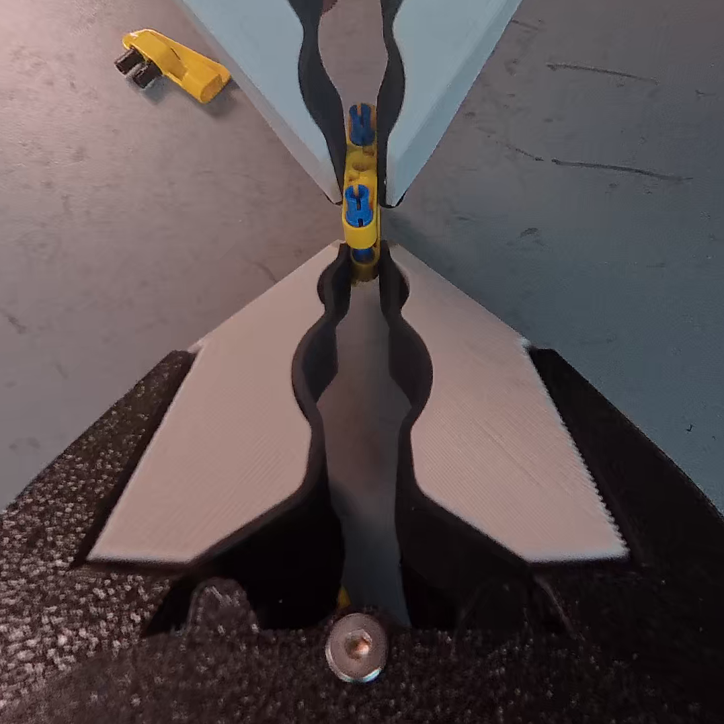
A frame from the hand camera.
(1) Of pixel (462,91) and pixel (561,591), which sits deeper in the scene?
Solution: I think pixel (462,91).
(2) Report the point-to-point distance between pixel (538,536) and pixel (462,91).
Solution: It's about 84 mm.
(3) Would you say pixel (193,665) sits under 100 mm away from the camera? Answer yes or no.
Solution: Yes.
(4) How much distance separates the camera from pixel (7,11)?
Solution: It's about 174 mm away.
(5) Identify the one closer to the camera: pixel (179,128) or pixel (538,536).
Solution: Pretty sure it's pixel (538,536).
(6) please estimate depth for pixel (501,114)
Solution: Estimated at 172 mm.
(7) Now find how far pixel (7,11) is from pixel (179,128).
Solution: About 76 mm.
